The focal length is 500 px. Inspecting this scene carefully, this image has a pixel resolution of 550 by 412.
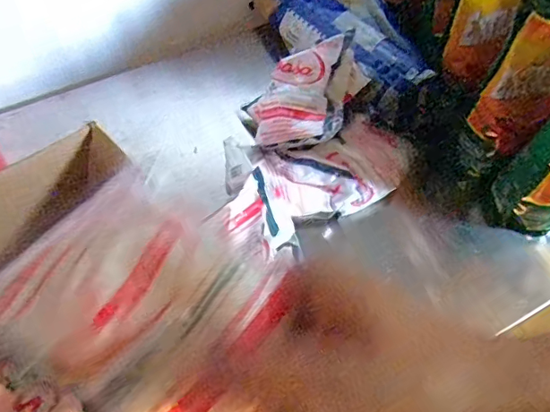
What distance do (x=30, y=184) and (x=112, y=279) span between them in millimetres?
179

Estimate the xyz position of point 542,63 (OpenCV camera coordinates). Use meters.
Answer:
(0.243, -0.130, 0.458)

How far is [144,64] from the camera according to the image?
2.288ft

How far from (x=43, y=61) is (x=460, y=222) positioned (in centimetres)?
58.0

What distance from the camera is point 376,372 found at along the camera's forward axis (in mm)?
772

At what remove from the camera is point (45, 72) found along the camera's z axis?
66.2 centimetres

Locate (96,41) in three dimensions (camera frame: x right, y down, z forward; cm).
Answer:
(-23.7, -21.8, 66.8)

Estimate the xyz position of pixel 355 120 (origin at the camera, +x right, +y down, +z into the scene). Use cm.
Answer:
(9.0, -9.6, 56.4)

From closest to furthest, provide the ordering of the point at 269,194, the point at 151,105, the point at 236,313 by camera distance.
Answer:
the point at 236,313 < the point at 269,194 < the point at 151,105

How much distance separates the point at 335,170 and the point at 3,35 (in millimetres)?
477

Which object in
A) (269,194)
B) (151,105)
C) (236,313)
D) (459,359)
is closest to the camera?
(236,313)

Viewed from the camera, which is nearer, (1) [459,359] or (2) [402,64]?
(2) [402,64]

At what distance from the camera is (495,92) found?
486mm

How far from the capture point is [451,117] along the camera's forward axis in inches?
22.12

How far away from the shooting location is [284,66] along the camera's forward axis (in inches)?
21.58

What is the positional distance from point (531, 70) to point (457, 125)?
11.0 cm

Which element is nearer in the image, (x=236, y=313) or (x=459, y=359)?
(x=236, y=313)

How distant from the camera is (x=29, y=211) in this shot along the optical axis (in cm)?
35.2

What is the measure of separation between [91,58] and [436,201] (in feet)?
1.615

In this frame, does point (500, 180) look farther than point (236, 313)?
Yes

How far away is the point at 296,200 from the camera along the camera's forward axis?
537 mm

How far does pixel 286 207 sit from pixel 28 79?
39.2 centimetres

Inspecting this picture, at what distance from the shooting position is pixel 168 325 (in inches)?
8.08
